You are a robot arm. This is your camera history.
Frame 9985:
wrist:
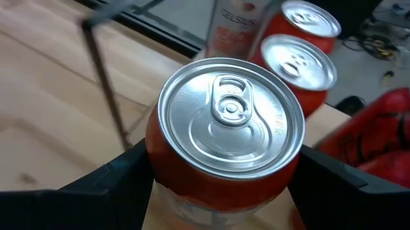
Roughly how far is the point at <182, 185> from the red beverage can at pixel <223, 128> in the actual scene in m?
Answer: 0.024
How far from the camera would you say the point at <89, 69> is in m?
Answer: 0.317
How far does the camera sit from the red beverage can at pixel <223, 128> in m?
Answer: 0.073
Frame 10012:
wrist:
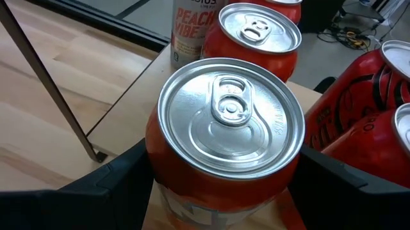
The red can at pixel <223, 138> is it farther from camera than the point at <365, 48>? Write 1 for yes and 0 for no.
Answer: 0
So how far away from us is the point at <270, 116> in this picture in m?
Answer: 0.078
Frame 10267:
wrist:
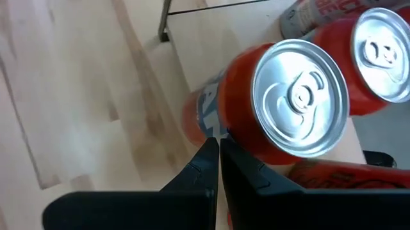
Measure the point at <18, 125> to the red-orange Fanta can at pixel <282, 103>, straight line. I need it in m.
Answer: 0.237
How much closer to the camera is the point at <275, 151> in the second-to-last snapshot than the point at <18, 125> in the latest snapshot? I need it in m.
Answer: 0.127
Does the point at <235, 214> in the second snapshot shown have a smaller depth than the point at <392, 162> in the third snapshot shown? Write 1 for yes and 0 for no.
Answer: 1
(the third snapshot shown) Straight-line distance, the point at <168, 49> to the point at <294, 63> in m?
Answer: 0.182
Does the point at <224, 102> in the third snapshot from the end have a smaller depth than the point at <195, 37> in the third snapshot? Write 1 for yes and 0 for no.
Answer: 1
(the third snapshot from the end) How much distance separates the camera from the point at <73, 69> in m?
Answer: 0.312
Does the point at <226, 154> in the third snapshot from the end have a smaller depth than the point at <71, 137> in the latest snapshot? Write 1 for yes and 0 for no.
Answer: 1
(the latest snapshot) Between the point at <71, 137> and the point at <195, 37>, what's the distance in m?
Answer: 0.162
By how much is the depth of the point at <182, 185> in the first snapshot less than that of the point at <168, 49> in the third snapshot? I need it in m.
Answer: 0.179
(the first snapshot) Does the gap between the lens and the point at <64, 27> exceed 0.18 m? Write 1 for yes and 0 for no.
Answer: 1
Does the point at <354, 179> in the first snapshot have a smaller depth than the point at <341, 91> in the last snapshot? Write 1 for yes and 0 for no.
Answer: 1
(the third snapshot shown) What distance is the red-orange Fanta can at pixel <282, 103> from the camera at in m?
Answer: 0.093
